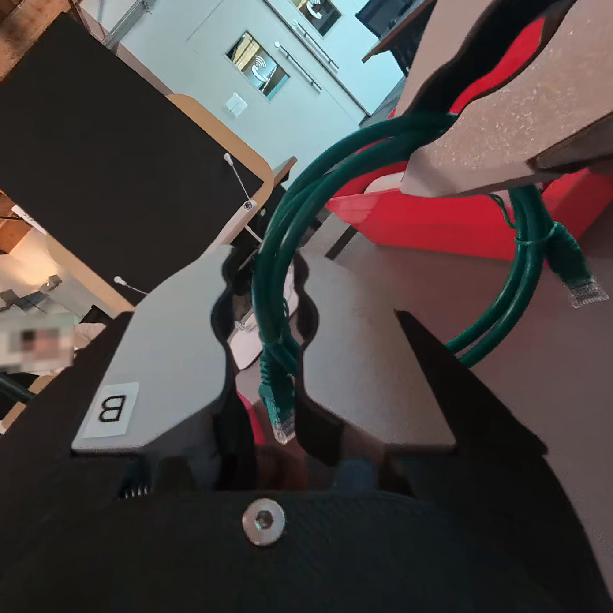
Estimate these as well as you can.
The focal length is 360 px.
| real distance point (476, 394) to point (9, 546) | 83 millimeters |
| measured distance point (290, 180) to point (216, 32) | 2032 millimeters |
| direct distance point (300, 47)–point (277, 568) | 5592 millimeters |
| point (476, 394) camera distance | 78 millimeters |
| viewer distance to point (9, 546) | 49 millimeters |
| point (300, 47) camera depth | 4430 millimeters |
